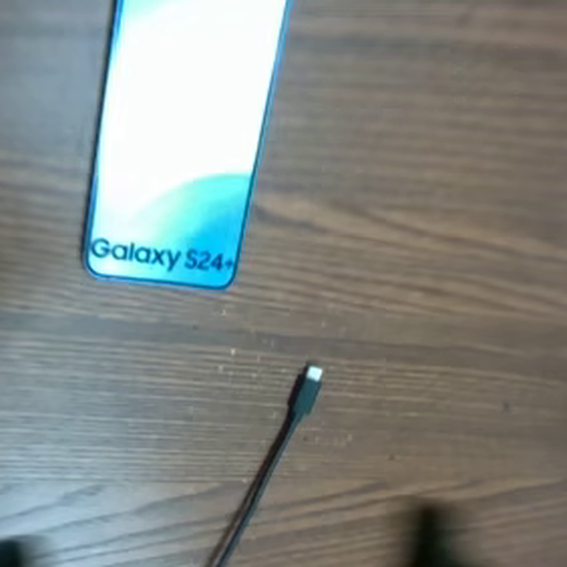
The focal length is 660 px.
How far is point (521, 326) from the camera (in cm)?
40.1
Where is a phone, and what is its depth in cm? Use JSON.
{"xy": [200, 29], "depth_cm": 28.2}
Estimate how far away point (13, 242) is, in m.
0.29
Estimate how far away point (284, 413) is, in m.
0.37
